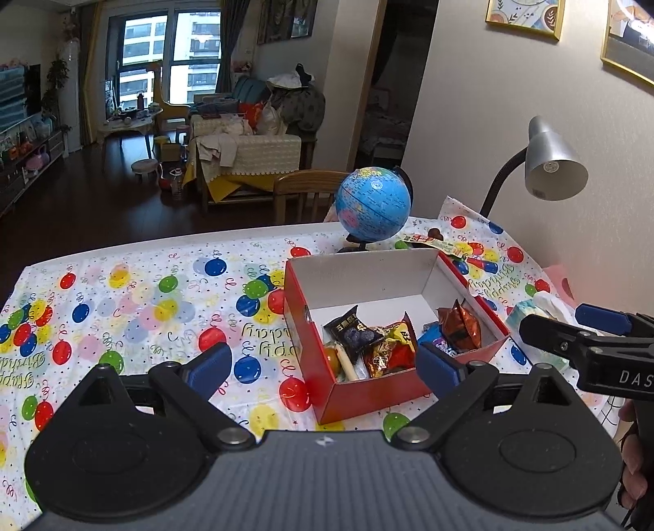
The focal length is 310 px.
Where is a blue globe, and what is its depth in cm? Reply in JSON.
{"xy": [373, 201], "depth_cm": 49.6}
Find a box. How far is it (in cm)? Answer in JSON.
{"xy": [416, 282], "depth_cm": 56.3}
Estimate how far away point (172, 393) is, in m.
0.074
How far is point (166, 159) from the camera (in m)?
2.612
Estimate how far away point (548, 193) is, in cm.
49.9
